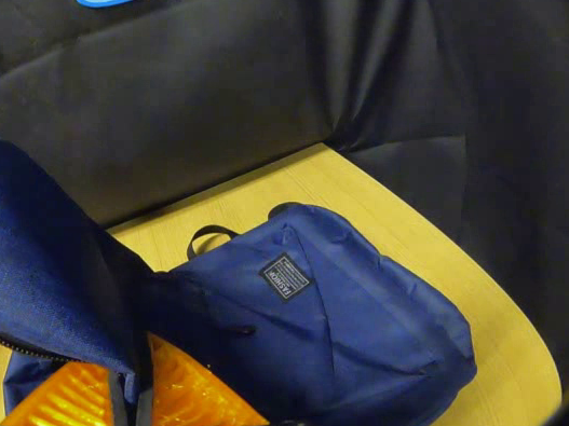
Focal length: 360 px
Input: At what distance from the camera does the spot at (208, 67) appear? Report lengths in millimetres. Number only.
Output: 358
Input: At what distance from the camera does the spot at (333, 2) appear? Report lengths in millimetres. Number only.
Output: 386
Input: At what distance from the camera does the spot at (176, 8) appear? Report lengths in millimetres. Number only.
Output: 298
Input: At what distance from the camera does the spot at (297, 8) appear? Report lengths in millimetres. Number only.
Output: 370
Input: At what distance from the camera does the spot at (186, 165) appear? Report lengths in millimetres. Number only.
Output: 428
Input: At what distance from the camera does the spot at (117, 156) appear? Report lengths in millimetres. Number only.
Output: 367
